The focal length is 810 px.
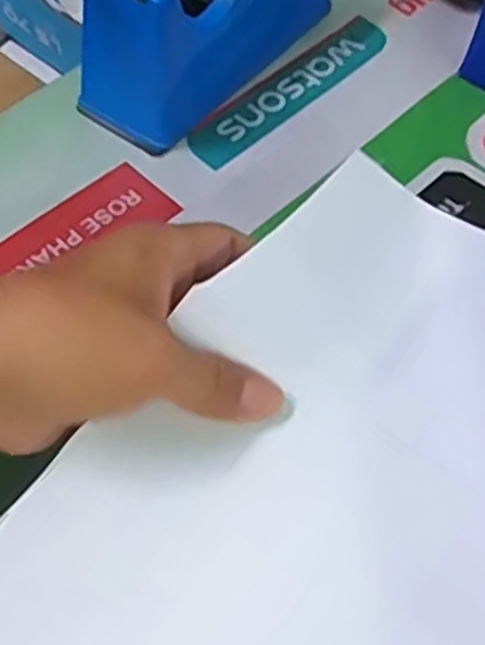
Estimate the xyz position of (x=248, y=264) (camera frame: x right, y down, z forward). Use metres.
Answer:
(0.002, -0.021, 0.300)

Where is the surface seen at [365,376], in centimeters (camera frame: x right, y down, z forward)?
(4.5, 2.0, 29.9)

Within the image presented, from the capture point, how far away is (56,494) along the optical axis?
0.276 meters

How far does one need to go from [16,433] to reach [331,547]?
11.6 cm

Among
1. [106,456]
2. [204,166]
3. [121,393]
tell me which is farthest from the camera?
[204,166]

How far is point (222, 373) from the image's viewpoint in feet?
0.899

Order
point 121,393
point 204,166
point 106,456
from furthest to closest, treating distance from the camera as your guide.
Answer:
point 204,166, point 106,456, point 121,393

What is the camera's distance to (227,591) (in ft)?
0.931

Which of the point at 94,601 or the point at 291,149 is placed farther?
the point at 291,149

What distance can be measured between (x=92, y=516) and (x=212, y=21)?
24.8cm

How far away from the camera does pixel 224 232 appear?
12.72 inches

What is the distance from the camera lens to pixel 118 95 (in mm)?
399

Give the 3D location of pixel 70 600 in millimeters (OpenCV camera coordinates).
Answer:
(-58, 94, 275)

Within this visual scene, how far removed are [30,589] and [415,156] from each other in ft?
0.917

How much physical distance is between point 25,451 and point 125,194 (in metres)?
0.156

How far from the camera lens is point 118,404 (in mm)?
258

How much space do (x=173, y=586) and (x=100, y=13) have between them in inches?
10.00

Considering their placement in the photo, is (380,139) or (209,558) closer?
(209,558)

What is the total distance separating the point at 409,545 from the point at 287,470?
4.9cm

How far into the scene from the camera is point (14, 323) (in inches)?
9.68

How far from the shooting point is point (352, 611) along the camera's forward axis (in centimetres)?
28.1

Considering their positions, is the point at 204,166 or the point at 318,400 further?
the point at 204,166

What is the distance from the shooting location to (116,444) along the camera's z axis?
0.281 metres
